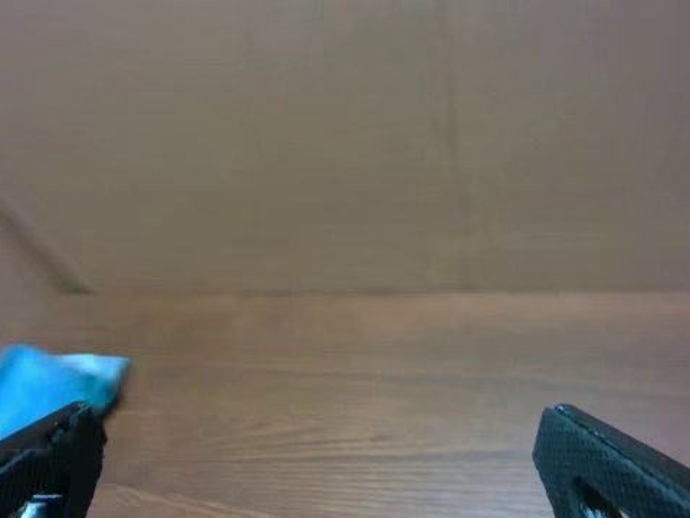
> Based on this photo, what's the distance between the point at (272, 207) and the brown wall at pixel (324, 144)? Measure in centimeters.
15.3 cm
> Where along the depth axis is the brown wall at pixel (324, 144), counting from the camera? Measure in centimeters.
63.7 cm
> How far off is the point at (272, 207) from whoever took this picture? Measure in centimeters.
73.7 cm
> What's the depth to the point at (268, 462)? Measure in centimeters.
63.9 cm
> Check whether the distance from the camera to the point at (243, 425) is below 100 cm. Answer yes or no.
yes
